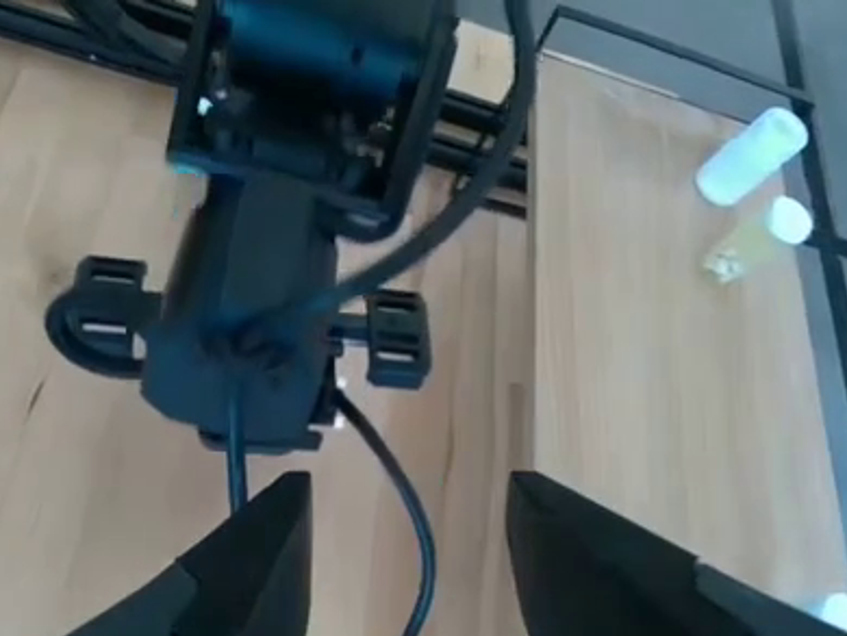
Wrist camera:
Question: What's the white bottle located at x=748, y=161's width?
Answer: 0.034 metres

Question: how far away is the white bottle located at x=748, y=161 from the camera in this shot
Answer: 0.445 metres

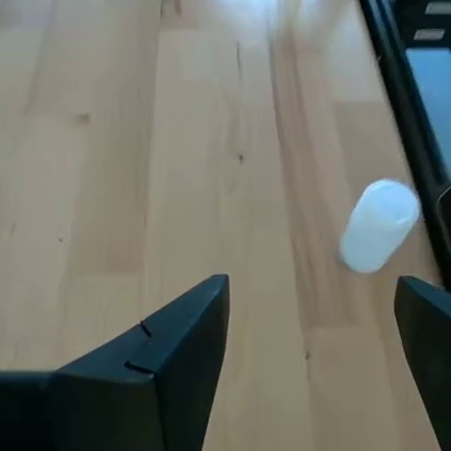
Question: how far away is the white bottle from the camera in this shot
Answer: 0.213 metres

